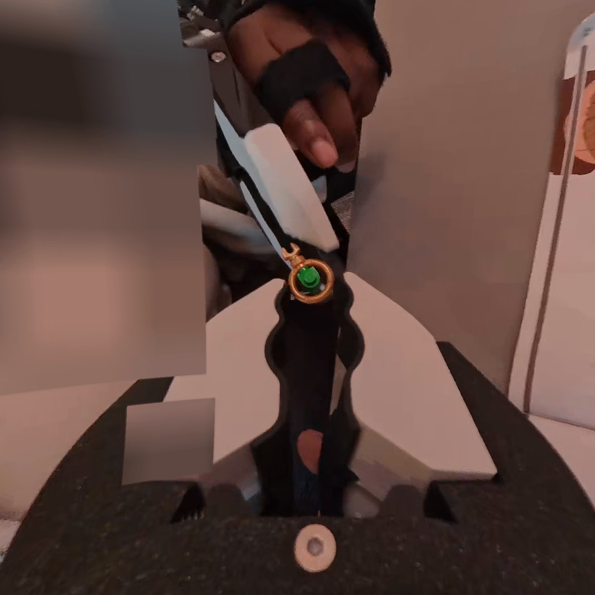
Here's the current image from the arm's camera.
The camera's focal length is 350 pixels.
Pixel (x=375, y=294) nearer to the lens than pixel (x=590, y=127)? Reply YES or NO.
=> YES
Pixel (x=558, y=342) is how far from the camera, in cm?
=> approx. 13.2 centimetres
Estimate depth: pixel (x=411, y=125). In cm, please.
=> approx. 24.4 centimetres
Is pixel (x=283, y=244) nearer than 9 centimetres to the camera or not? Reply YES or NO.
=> NO
